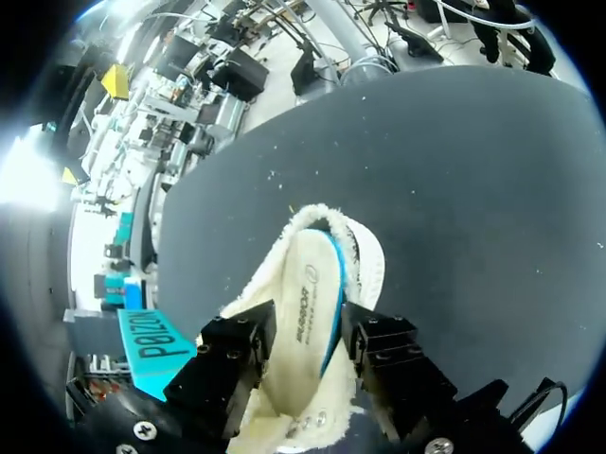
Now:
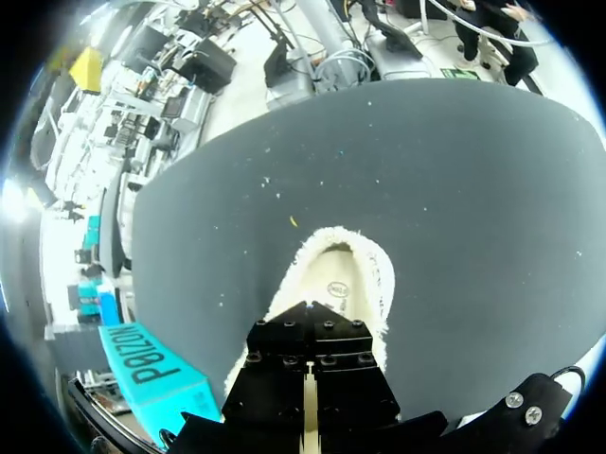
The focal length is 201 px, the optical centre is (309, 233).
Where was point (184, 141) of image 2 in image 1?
[218, 147]
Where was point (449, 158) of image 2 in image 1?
[445, 141]
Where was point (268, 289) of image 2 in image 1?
hidden
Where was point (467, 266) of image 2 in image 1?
[468, 255]
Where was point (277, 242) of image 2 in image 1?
[279, 229]
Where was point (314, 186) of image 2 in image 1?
[315, 176]
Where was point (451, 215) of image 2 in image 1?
[448, 198]
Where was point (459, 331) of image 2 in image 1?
[459, 333]
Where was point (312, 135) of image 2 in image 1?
[316, 130]
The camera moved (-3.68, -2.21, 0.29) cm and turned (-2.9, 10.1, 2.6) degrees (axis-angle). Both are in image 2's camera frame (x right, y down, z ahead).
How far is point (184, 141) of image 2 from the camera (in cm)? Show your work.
In image 1: (218, 147)
Lens distortion: too large to triangulate
Depth by eye ≈ 152.2 cm
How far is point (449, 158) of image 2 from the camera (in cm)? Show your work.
In image 1: (445, 141)
Lens distortion: too large to triangulate
Depth by eye ≈ 13.5 cm
